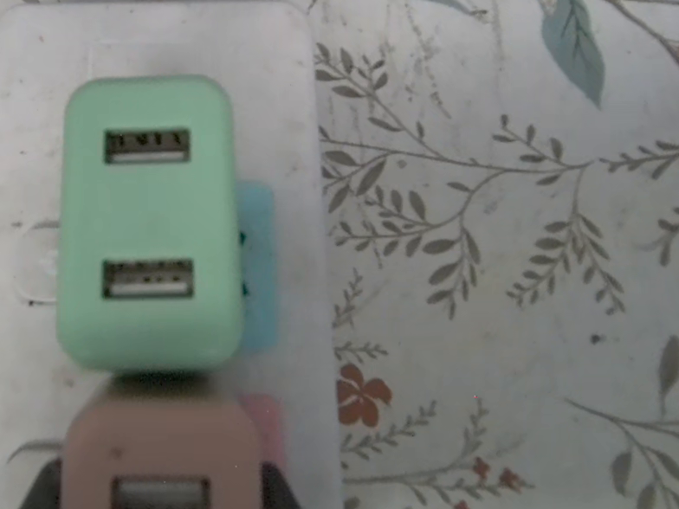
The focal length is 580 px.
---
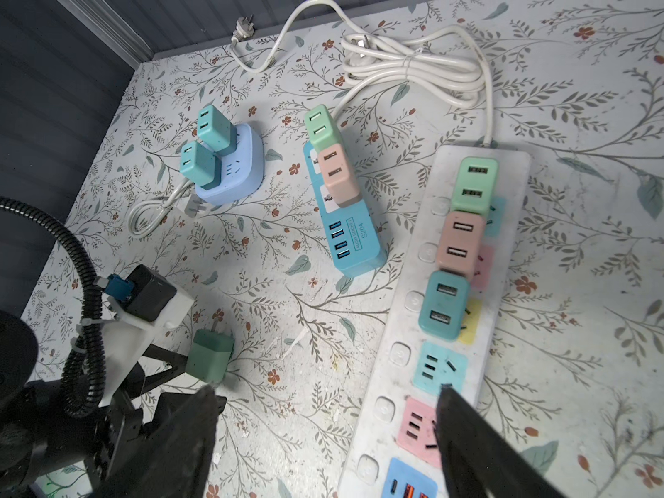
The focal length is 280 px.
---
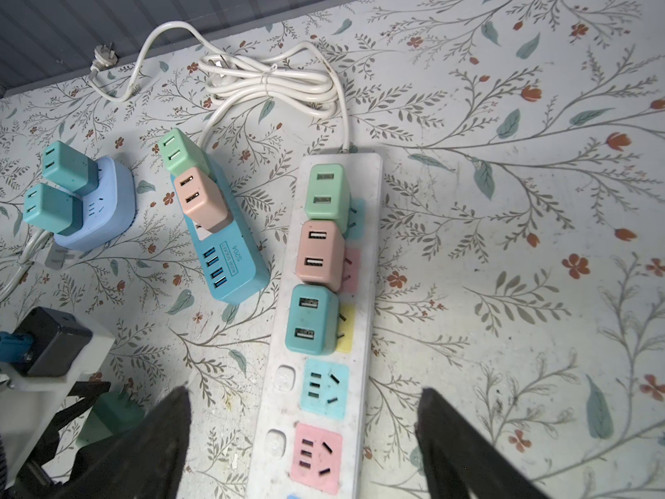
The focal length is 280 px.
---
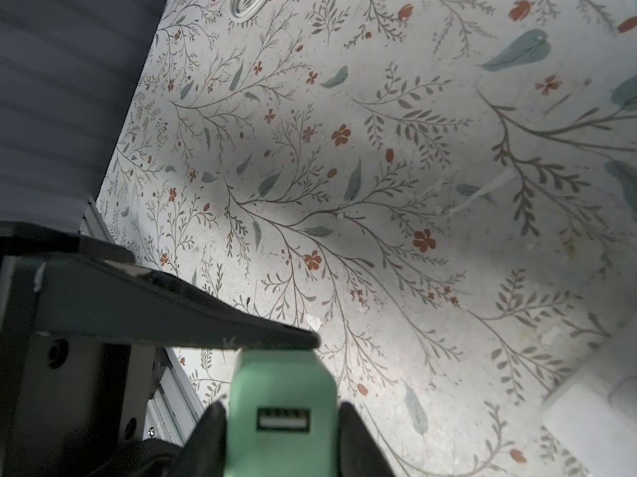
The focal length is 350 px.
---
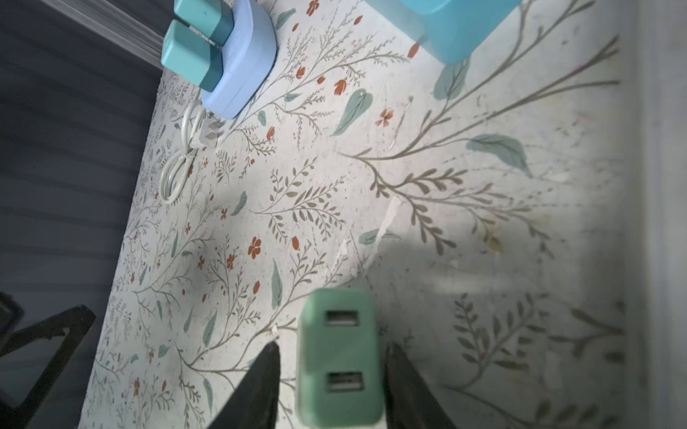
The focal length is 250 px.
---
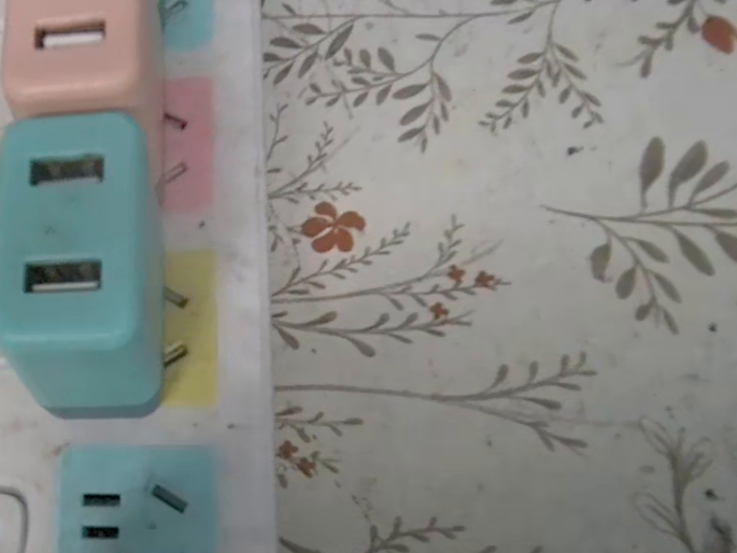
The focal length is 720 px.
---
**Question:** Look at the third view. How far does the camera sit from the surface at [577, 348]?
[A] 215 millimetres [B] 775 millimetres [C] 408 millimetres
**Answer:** [A] 215 millimetres

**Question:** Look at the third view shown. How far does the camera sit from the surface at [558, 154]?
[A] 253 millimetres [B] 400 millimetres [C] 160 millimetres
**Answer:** [A] 253 millimetres

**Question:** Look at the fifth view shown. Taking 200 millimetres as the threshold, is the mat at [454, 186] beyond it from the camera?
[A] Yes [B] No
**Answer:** [B] No

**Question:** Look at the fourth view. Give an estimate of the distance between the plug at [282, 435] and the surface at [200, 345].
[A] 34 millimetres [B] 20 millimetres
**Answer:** [A] 34 millimetres

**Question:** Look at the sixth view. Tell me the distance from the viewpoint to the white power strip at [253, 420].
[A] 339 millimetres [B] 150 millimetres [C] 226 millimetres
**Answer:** [B] 150 millimetres

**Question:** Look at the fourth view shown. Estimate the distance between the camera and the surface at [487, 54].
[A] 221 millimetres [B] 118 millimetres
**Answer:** [A] 221 millimetres

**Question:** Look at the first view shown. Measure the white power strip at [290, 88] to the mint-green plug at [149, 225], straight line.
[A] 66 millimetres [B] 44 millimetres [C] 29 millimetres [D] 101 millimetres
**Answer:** [A] 66 millimetres

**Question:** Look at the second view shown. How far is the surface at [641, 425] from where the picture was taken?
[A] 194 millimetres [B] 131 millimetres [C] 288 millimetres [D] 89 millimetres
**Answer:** [A] 194 millimetres

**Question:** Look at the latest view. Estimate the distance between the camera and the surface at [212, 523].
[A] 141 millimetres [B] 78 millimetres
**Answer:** [A] 141 millimetres

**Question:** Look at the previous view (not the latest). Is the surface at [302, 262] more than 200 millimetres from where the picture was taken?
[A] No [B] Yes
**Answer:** [A] No

